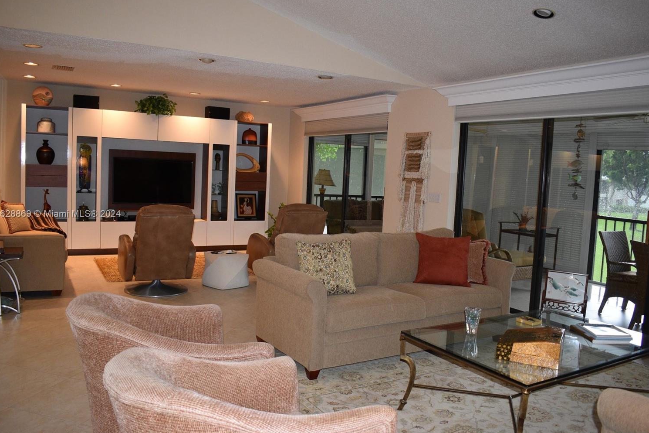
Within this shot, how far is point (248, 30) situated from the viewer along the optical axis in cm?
494

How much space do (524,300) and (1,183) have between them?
7.03 m

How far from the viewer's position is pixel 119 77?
6.64m

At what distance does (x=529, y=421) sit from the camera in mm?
3075

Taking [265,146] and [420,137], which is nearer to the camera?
[420,137]

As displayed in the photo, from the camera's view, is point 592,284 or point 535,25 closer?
point 535,25

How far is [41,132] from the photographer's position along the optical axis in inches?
287

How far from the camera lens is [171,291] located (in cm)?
565

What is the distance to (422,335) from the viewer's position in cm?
313

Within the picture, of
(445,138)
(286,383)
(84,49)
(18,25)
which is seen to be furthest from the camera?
(445,138)

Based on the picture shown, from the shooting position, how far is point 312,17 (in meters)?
4.97

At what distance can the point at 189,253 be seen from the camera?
17.8ft

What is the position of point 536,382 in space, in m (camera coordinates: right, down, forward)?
(1.02, 0.79, 2.47)

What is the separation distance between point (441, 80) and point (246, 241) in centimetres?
446

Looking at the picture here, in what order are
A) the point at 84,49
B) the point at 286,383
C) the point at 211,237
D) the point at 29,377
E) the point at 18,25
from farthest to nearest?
the point at 211,237, the point at 84,49, the point at 18,25, the point at 29,377, the point at 286,383

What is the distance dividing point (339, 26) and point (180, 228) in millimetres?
2541

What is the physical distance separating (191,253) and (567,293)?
3.64m

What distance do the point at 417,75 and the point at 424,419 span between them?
3.88 metres

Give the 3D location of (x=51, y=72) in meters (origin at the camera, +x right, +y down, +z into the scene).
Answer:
(-3.41, -1.80, 6.48)

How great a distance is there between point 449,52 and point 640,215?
2.20m

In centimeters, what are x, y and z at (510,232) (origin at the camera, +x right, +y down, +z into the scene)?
(198, 17, 547)

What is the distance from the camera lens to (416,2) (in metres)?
4.08

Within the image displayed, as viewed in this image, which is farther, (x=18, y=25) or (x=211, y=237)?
(x=211, y=237)
